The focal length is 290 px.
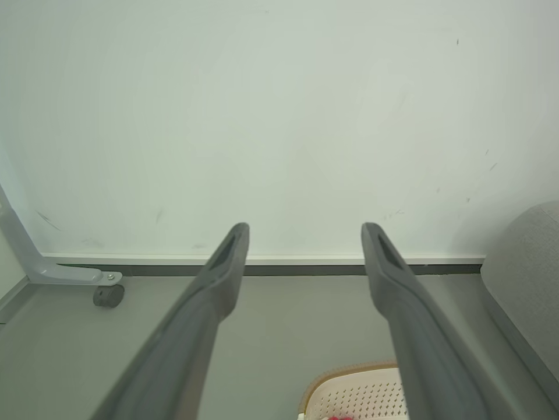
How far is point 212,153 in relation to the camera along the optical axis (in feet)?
1.970

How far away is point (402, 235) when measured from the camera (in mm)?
723

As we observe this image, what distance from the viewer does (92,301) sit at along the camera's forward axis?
698 millimetres

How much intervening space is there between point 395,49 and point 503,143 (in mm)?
340

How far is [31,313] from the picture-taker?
2.186ft

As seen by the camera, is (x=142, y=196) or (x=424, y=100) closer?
(x=424, y=100)

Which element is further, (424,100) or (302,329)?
(302,329)

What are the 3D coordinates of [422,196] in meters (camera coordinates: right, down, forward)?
(0.344, -0.031, 0.661)

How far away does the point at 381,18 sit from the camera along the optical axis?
1.556 feet

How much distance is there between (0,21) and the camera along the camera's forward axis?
1.555 ft

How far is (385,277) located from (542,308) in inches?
23.77

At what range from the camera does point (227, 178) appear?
631 mm

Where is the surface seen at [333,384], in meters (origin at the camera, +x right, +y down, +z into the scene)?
(0.083, 0.269, 0.435)

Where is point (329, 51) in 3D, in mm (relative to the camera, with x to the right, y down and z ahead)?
(90, -288, 501)

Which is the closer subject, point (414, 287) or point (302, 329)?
point (414, 287)

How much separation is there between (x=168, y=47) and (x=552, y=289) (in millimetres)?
802

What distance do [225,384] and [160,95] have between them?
557mm

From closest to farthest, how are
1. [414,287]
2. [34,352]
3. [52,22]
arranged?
[414,287], [52,22], [34,352]

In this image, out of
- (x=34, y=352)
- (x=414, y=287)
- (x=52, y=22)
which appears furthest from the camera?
(x=34, y=352)

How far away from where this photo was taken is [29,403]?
51.0 centimetres

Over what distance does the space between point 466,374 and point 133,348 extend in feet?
2.246

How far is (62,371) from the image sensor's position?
561mm

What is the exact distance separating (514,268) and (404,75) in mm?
448
